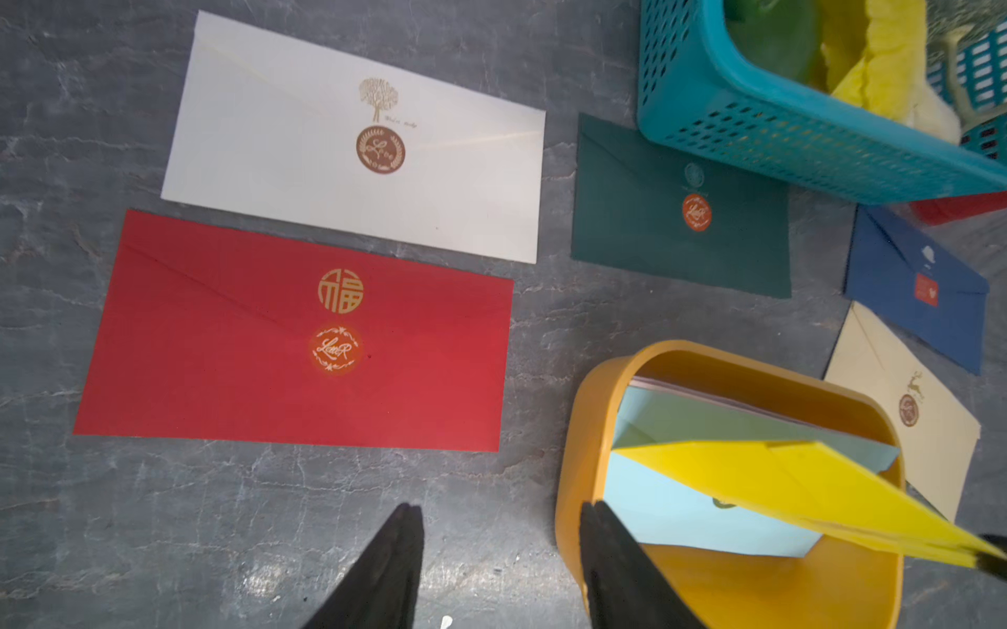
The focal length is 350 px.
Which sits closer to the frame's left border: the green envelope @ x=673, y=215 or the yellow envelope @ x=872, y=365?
The green envelope.
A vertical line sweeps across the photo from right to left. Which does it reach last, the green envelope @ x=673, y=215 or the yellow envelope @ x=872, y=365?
The green envelope.
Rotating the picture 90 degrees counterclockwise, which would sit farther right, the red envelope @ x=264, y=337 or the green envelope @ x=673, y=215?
The red envelope.
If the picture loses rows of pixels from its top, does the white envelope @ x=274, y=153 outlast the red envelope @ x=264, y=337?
No.
